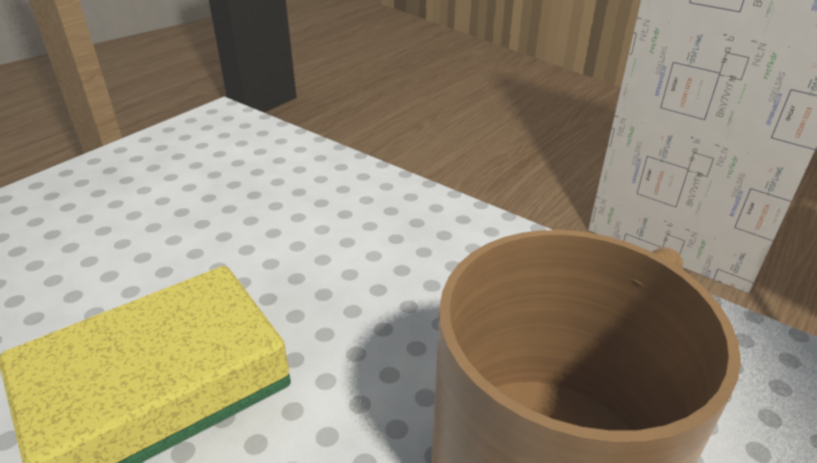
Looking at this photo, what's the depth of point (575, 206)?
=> 1895 mm
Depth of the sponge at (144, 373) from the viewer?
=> 227 mm
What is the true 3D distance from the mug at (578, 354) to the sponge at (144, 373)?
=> 167 mm
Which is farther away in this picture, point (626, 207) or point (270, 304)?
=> Point (626, 207)
